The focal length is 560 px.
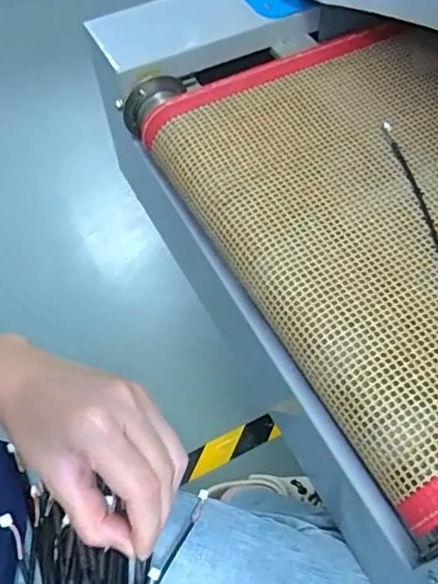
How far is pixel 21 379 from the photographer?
0.290 meters

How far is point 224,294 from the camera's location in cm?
48.3

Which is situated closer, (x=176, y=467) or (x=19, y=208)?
(x=176, y=467)

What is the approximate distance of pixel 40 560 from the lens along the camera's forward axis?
35.1cm

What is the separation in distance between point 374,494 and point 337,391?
77mm

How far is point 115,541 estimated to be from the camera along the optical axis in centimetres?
26.0

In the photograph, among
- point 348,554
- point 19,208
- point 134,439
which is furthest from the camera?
point 19,208

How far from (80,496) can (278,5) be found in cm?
48.1

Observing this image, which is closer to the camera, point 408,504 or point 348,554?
point 408,504

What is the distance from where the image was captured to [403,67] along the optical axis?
51.6 centimetres

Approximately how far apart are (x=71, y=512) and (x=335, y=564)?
10.45 inches

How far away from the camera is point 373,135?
0.467 metres

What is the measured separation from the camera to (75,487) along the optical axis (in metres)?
0.262

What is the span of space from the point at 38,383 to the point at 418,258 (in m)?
0.279

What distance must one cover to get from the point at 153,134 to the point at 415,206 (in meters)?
0.231

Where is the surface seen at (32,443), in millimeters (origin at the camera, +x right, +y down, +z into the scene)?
(-89, 72, 268)

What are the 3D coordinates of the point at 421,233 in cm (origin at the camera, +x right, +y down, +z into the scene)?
(15.2, -4.4, 41.4)

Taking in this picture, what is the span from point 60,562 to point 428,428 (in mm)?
245

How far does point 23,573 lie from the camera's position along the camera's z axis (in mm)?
346

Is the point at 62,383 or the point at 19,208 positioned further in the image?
the point at 19,208

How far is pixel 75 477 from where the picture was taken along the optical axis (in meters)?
0.262

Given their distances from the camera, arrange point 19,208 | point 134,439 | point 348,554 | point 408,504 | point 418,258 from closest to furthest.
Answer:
point 134,439
point 408,504
point 418,258
point 348,554
point 19,208

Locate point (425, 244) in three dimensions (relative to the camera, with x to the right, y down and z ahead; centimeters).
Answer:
(15.4, -3.5, 41.0)
